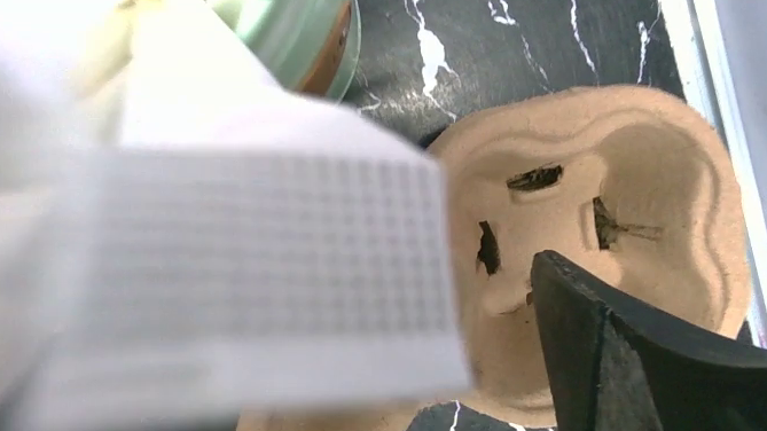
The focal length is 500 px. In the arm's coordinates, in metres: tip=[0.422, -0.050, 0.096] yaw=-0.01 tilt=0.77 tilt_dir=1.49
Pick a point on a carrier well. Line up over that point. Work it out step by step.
Carrier well: at (616, 196)
Spot straight below the gripper: (394, 220)
Gap right in the image ~ 0.082 m
Gap up in the image ~ 0.015 m
Image right, in the arm's axes = (cos(yaw), sin(yaw)) = (cos(-0.01), sin(-0.01)) = (1.000, -0.010)
Image up, in the arm's axes = (-sin(yaw), cos(yaw)) = (0.010, 1.000)
Move = gap right * image right + gap up * image up = 0.082 * (1.000, -0.010) + 0.015 * (0.010, 1.000) = (0.082, 0.014) m
Target = tip + move = (0.422, -0.050) + (0.082, 0.014) = (0.504, -0.036) m
Length of the move = sqrt(0.082**2 + 0.014**2) = 0.083 m
Already lined up (within 0.02 m)? 0.083 >= 0.02, so no
